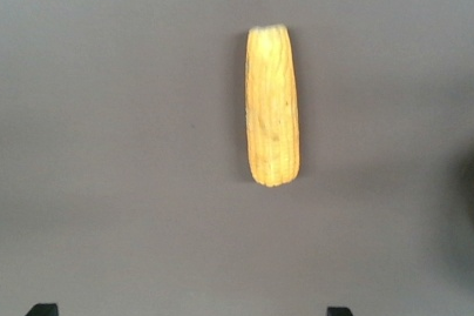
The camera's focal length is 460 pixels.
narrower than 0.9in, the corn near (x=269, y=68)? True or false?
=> false
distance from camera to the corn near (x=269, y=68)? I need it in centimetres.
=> 41.4
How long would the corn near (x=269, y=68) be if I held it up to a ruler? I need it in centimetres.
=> 15.0
